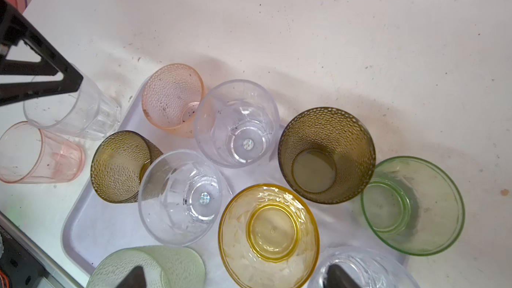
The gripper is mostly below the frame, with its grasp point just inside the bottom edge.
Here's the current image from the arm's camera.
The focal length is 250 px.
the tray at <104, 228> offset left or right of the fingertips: Left: 16.8 cm.
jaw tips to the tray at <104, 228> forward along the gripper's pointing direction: 18.9 cm.
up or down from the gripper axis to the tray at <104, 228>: Down.
